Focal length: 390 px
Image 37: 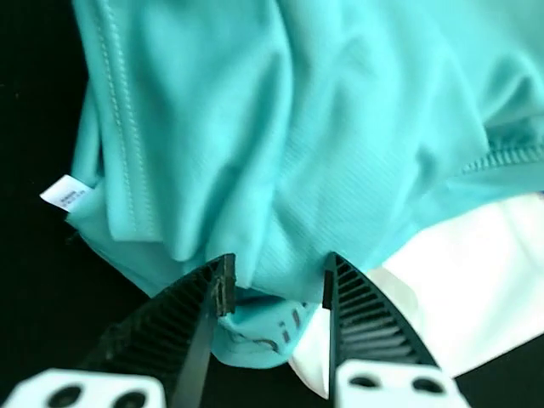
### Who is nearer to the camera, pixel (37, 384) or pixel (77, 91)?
pixel (37, 384)

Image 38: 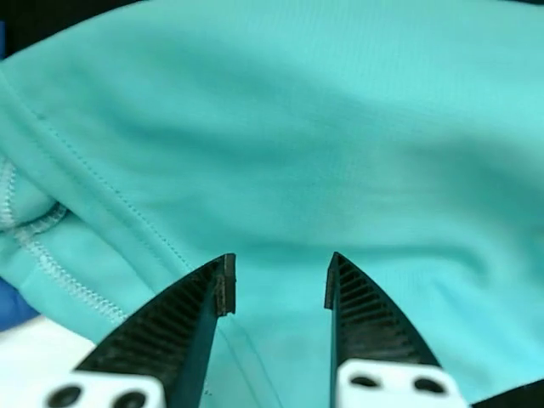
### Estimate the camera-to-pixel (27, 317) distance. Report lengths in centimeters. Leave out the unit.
16.9

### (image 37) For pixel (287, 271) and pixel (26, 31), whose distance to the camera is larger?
pixel (26, 31)

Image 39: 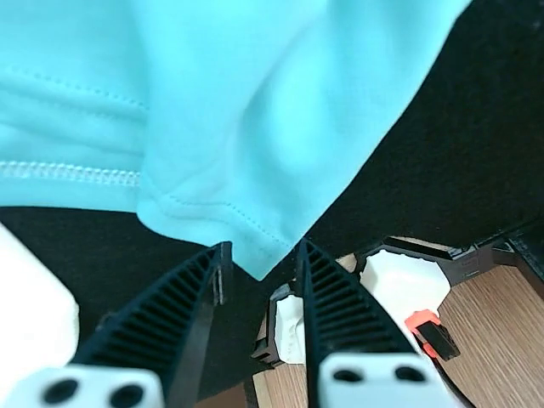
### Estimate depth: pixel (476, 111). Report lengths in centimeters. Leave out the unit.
15.1

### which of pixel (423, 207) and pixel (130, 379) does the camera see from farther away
pixel (423, 207)

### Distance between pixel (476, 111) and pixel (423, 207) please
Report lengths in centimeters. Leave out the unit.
5.2

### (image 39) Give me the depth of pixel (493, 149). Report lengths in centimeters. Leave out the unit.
16.8

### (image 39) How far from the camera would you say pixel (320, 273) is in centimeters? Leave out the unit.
11.0

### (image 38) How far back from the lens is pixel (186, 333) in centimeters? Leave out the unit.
9.1

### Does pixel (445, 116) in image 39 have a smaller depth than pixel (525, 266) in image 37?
Yes

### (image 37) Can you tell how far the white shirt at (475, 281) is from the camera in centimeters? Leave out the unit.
18.3

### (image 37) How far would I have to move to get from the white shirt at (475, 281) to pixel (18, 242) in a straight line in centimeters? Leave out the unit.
23.3

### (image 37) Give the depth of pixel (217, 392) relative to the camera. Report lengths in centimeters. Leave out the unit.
20.5

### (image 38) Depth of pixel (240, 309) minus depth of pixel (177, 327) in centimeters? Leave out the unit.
8.1

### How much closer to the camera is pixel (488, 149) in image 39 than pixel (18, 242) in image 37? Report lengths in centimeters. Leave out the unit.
4.1

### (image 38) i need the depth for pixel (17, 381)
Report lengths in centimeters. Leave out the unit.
17.3

